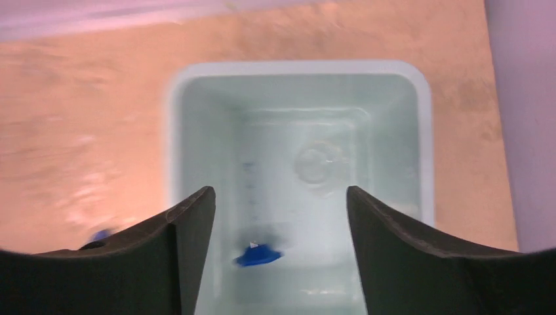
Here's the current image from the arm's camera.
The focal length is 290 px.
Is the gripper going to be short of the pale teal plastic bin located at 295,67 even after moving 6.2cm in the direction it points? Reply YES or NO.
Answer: YES
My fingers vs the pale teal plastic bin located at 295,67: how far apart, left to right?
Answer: It comes to 1cm right.
